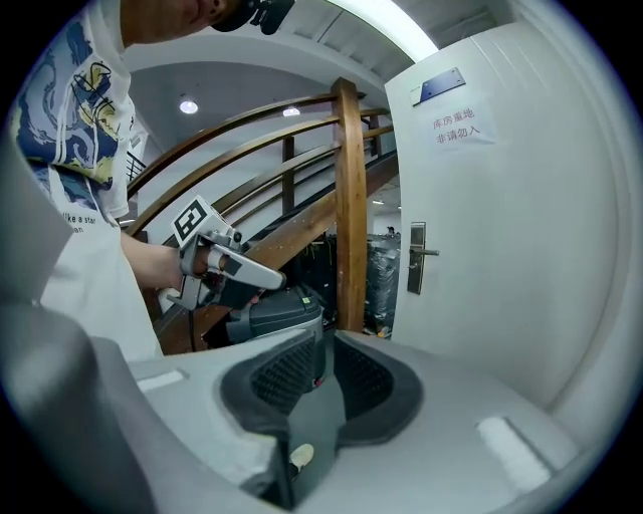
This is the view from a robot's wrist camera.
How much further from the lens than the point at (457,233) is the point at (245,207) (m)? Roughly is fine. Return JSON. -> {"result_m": 1.39}
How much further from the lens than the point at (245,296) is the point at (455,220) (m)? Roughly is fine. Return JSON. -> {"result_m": 0.25}
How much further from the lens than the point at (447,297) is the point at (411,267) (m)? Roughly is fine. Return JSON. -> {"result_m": 0.15}
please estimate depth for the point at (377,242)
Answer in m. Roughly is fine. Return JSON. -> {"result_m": 1.31}
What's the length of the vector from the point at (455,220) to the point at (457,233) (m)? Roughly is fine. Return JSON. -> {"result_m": 0.05}
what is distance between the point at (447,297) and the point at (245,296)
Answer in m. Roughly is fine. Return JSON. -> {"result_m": 0.70}
